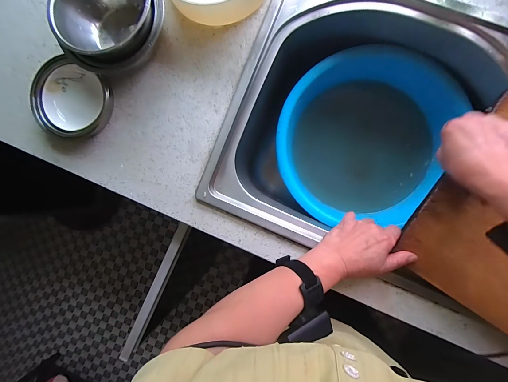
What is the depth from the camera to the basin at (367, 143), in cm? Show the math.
Edges: (281, 110), (472, 109)
Real size across the view ≈ 37.5 cm
Size in pixels = √((472 − 281)² + (110 − 109)²) = 191 px
Focal length ≈ 260 px
Distance from the camera = focal length × real size ÷ size in pixels = 260 × 37.5 ÷ 191 = 51.0 cm
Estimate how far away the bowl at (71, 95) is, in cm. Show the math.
Edges: (29, 95), (113, 95)
Real size across the view ≈ 14.0 cm
Size in pixels = 113 − 29 = 84 px
Distance from the camera = focal length × real size ÷ size in pixels = 260 × 14.0 ÷ 84 = 43.3 cm
